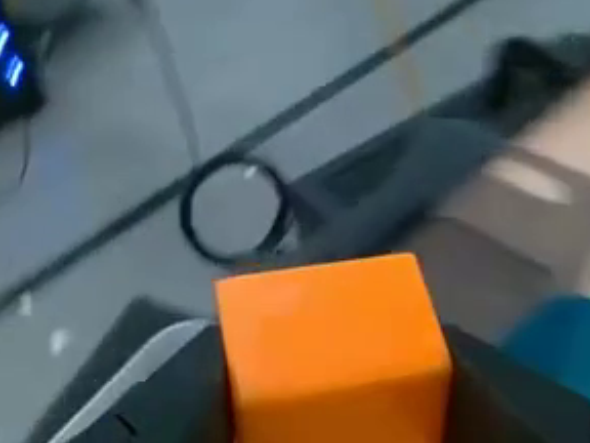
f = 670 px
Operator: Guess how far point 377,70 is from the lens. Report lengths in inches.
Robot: 87.0
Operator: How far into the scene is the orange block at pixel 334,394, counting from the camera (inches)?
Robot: 3.5
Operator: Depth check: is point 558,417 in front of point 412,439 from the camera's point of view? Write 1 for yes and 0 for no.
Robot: 1
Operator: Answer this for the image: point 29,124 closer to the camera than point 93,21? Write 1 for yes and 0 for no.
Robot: 1
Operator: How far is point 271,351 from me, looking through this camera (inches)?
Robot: 3.6
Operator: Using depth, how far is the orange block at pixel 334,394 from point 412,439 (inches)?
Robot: 0.7
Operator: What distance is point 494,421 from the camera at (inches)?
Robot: 3.1
